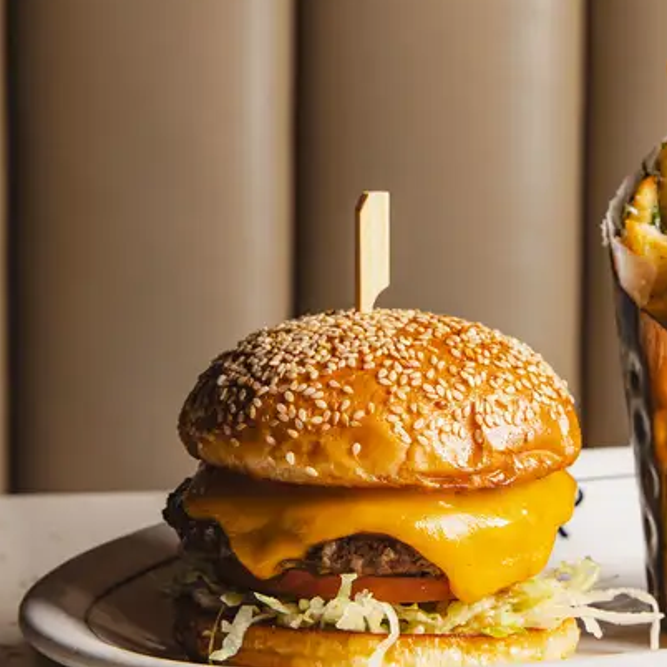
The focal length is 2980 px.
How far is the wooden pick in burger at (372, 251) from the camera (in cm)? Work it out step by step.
Endpoints: (371, 190), (371, 311)
Physical size ≈ 3.3 cm
Apparent size = 311 − 190 = 121 px
Depth = focal length × physical size ÷ apparent size = 2980 × 3.3 ÷ 121 = 81.3 cm
